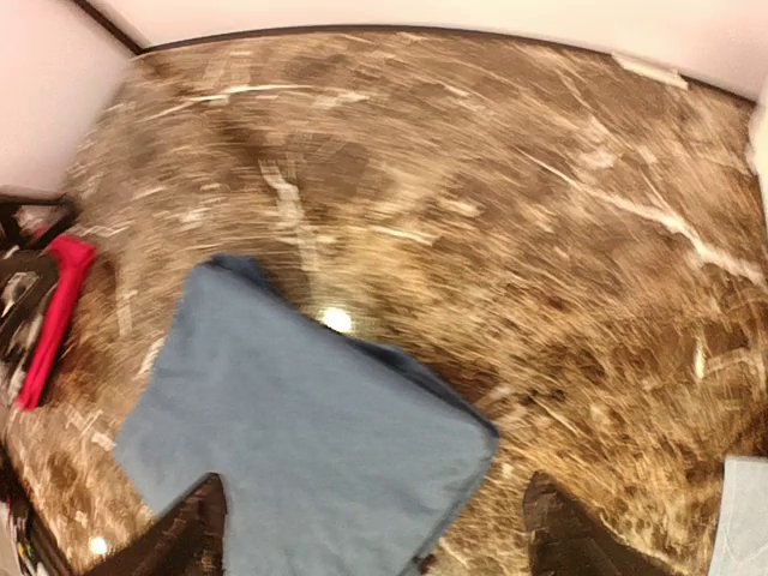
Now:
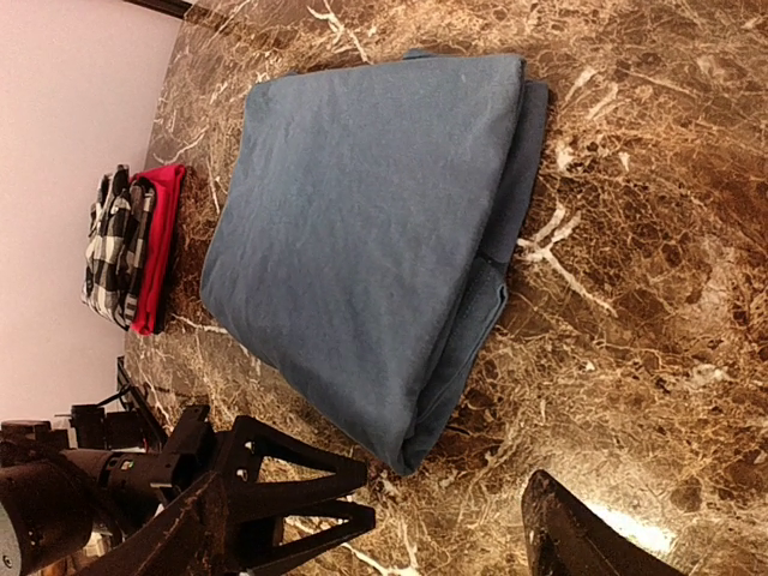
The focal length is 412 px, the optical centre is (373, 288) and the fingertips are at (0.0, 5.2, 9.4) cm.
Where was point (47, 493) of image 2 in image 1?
out of view
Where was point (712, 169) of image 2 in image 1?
[567, 491]
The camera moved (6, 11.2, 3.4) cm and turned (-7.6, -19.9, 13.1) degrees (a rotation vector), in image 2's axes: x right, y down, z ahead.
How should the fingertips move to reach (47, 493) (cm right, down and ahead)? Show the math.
Match in image 1: out of view, so can't triangulate
Depth by eye ≈ 14.0 cm
Right of the camera ≈ -16.0 cm
Down from the camera ≈ 10.1 cm
From the fingertips = (right, down, depth) - fingertips = (-16.0, 10.1, 14.0) - (0.0, 5.2, 9.4) = (-16.0, 4.9, 4.6) cm
Would the fingertips close on that exact spot? no
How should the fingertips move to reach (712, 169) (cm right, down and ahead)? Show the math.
Match in image 1: (567, 491)
Lens distortion: too large to triangulate
Depth by eye ≈ 13.0 cm
Right of the camera ≈ 14.6 cm
Down from the camera ≈ -5.1 cm
From the fingertips = (right, down, depth) - fingertips = (14.6, -5.1, 13.0) - (0.0, 5.2, 9.4) = (14.6, -10.3, 3.6) cm
Would the fingertips close on that exact spot? no
